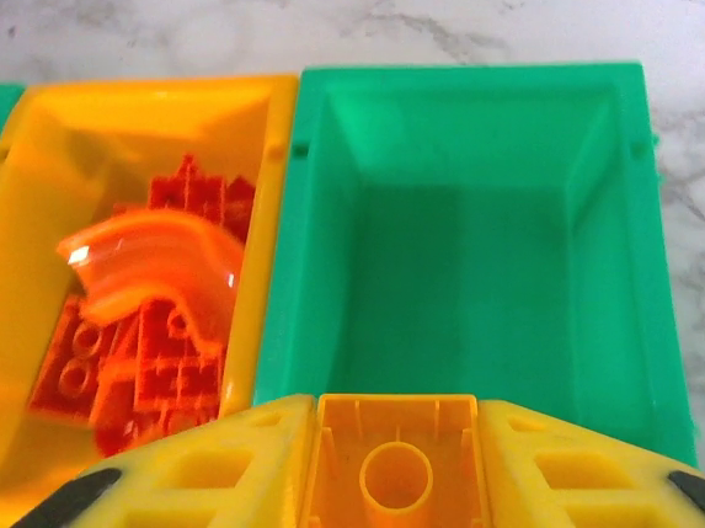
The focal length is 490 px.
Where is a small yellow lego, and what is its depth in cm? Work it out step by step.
Pixel: (394, 424)
Opposite edges: (311, 461), (481, 461)
Size in the image = 481 - 311 = 170 px
Physical size: about 2.9 cm
Depth = focal length * physical size / size in the image = 490 * 2.9 / 170 = 8.4 cm
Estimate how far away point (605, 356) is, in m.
0.167
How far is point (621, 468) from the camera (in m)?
0.065
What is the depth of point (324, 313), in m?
0.178
